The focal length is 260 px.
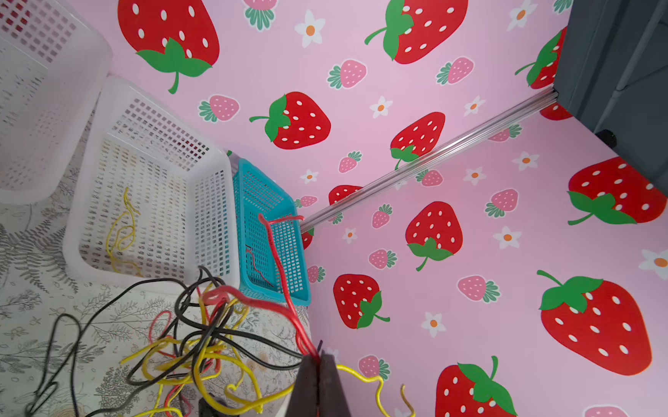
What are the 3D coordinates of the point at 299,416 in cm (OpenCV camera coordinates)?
(-0.9, 5.0, 6.2)

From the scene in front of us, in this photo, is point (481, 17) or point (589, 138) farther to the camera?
point (589, 138)

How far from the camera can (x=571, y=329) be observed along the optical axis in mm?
600

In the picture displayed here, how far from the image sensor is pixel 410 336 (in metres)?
0.74

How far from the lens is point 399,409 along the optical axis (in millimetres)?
681

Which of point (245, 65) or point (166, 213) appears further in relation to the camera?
point (245, 65)

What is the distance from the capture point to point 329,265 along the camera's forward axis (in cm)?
95.9

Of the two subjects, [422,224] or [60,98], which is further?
[422,224]

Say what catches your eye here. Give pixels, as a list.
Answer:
- red cable (278, 267)

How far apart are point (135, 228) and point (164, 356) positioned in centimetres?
21.6

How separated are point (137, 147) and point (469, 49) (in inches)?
31.41

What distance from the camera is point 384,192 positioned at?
98.0 cm

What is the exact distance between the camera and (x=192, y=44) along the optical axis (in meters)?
0.52

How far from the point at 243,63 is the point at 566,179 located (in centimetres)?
86.2

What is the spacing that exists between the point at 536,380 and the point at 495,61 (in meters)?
0.74

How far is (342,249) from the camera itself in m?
0.96

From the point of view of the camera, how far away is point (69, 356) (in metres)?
0.30

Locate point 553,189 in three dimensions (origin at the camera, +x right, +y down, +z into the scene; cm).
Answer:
(58.6, -4.4, 73.3)
